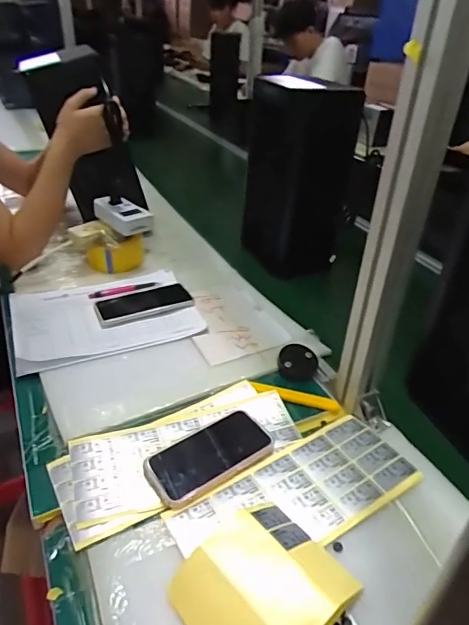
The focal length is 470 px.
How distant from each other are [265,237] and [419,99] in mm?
821

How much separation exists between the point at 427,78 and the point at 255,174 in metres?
0.71

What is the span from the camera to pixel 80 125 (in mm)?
893

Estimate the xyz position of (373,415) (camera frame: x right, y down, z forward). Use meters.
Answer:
(0.183, 0.135, 0.616)

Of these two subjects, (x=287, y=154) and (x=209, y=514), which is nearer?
(x=209, y=514)

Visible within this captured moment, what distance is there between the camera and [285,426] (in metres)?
0.61

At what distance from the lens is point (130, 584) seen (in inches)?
17.48

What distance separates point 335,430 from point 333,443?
24 millimetres

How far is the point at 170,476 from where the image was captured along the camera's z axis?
534 mm

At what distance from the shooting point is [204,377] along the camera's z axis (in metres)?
0.67

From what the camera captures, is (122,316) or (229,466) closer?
(229,466)

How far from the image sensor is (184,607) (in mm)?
420

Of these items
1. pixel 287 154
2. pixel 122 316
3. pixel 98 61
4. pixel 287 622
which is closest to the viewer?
pixel 287 622

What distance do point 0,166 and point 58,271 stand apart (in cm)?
38.2

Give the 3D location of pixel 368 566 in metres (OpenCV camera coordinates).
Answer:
(0.131, 0.248, 0.459)

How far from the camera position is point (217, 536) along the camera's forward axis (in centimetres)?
45.7

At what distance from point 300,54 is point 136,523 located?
8.918ft

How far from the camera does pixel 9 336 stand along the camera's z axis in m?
0.72

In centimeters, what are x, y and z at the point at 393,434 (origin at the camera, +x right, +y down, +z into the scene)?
(20.0, 15.3, 58.8)

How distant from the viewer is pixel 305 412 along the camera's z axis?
63.6cm

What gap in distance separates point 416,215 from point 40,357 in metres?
0.54

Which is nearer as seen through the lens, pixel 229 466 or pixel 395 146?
pixel 395 146

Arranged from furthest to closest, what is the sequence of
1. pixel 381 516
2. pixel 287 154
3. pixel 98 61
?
pixel 287 154 > pixel 98 61 > pixel 381 516
